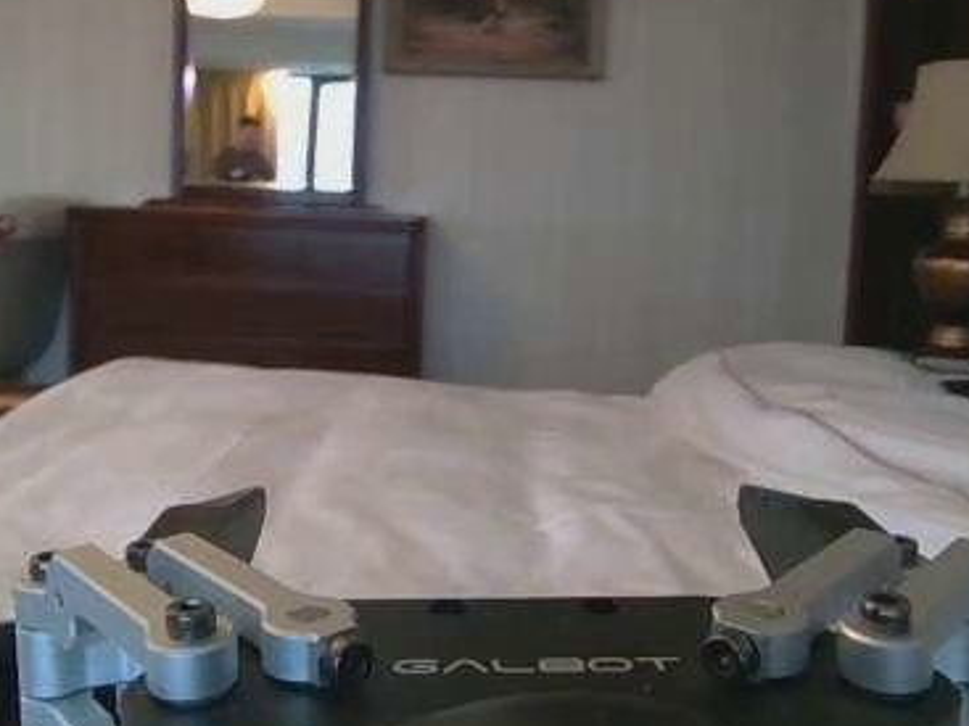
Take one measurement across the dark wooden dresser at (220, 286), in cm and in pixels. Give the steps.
True size ≈ 106.8 cm
Edge pixels: (71, 284), (419, 289)
Size in pixels = sqrt((419 - 71)^2 + (289 - 284)^2) = 348 px
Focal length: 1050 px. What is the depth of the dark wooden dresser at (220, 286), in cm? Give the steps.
Distance = focal length * true size / size in pixels = 1050 * 106.8 / 348 = 322.2 cm
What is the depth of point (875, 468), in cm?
106.2
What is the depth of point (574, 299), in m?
3.630
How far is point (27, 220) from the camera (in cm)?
299.8
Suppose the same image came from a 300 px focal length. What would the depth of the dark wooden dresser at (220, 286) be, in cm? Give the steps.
Distance = focal length * true size / size in pixels = 300 * 106.8 / 348 = 92.1 cm
